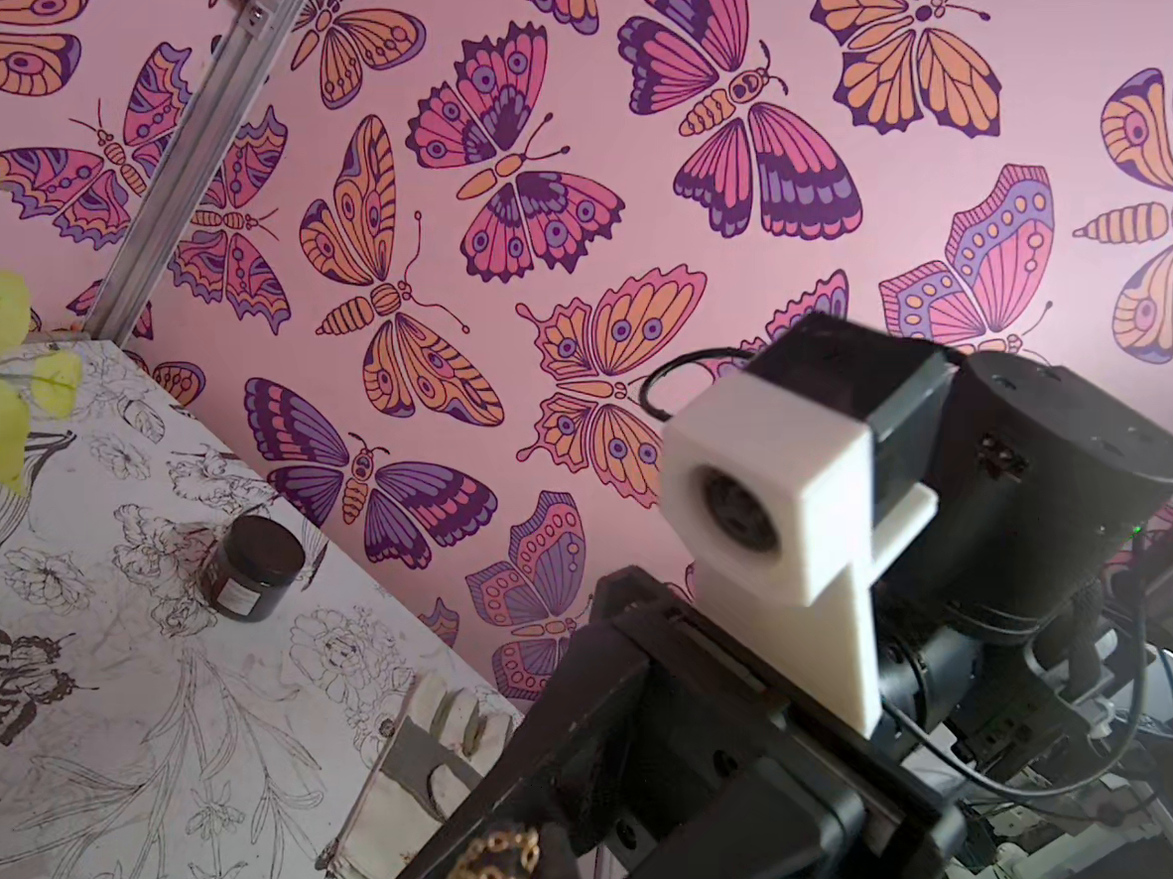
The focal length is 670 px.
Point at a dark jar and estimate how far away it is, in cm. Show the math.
Position in the image: (253, 564)
Opposite edges: (215, 546), (284, 591)
Apparent size = √((284 - 215)² + (591 - 546)²) = 82 px
Actual size ≈ 6.7 cm
Distance = focal length · actual size / apparent size = 670 · 6.7 / 82 = 54.7 cm
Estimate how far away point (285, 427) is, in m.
0.798
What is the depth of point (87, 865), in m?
0.373
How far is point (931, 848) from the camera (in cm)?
15.1
